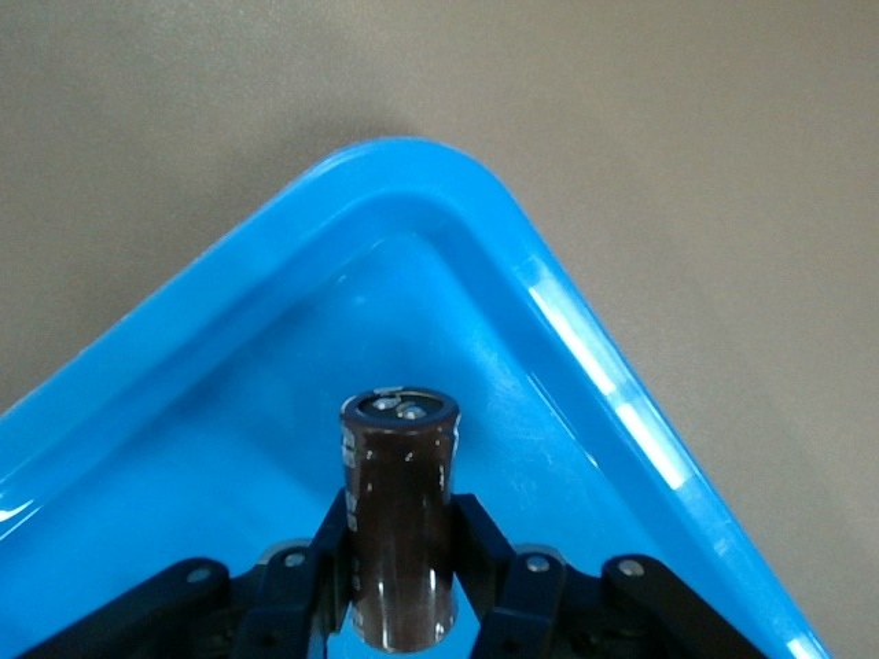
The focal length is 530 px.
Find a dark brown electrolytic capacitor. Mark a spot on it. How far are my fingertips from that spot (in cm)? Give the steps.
Where the fingertips would meet: pixel (410, 536), depth ≈ 16.4 cm
Dark brown electrolytic capacitor: pixel (398, 431), depth ≈ 11.9 cm
Forward = object depth - fingertip depth = 11.9 - 16.4 = -4.5 cm
Right of the fingertips ≈ 0.0 cm
Down from the fingertips ≈ -4.1 cm
Total distance = sqrt(forward^2 + right^2 + down^2) = sqrt((-4.5)^2 + 0.0^2 + (-4.1)^2) = 6.1 cm
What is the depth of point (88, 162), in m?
0.153
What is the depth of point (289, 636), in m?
0.086
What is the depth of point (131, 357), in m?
0.133
